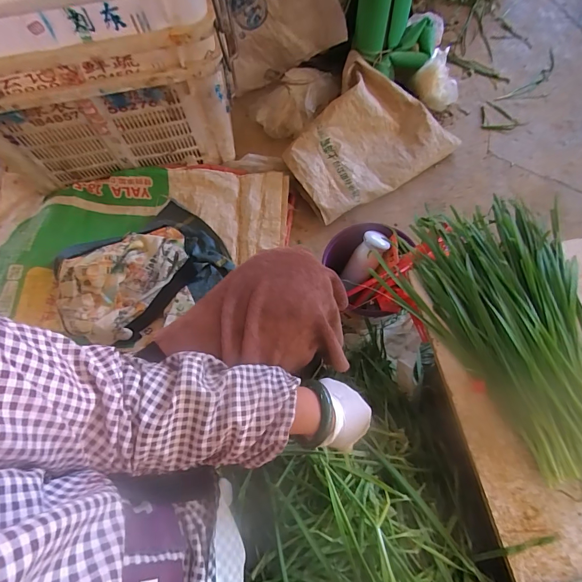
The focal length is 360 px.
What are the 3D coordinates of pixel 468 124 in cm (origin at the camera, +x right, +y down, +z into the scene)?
(60.2, -56.3, 121.3)

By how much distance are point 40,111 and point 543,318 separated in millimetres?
1053

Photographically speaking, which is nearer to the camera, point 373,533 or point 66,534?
point 66,534

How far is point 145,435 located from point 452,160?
3.854ft

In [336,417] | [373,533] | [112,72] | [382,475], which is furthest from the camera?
[112,72]

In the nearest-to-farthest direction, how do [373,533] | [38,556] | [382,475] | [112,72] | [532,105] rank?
[38,556] < [373,533] < [382,475] < [112,72] < [532,105]

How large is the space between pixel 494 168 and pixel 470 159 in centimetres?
7.9

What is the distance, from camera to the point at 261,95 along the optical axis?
47.96 inches

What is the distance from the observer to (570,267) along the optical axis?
585 mm

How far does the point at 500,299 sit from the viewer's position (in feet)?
1.815

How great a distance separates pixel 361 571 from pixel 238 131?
3.888ft

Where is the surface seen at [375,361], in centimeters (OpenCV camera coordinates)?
(18.6, 15.5, 79.0)

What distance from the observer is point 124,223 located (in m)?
1.039

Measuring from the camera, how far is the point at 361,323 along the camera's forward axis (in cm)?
86.2

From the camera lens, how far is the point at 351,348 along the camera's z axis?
825mm

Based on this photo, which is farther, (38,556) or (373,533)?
(373,533)

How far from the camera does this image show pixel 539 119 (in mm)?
1230

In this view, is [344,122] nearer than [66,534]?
No

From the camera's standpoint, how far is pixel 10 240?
0.980 m

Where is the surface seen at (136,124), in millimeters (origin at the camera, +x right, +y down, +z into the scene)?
(-387, -418, 898)

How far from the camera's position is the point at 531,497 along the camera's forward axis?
471mm

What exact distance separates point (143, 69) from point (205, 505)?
817 millimetres

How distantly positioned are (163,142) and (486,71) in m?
1.208
